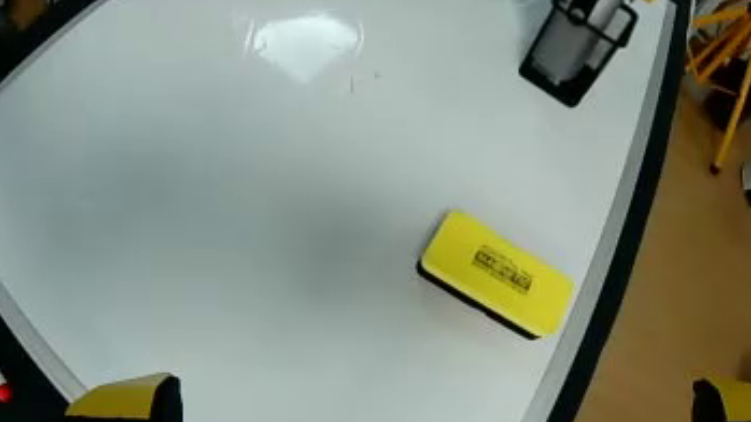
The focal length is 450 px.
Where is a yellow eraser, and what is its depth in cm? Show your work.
Pixel: (504, 280)
Edge pixels: (432, 237), (562, 314)
Size in the image = sqrt((562 - 432)^2 + (314 - 237)^2) = 151 px
Actual size: about 10.9 cm
Depth = focal length * actual size / size in the image = 450 * 10.9 / 151 = 32.5 cm
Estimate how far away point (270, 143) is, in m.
0.346
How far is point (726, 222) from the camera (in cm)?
154.5
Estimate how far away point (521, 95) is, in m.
0.439
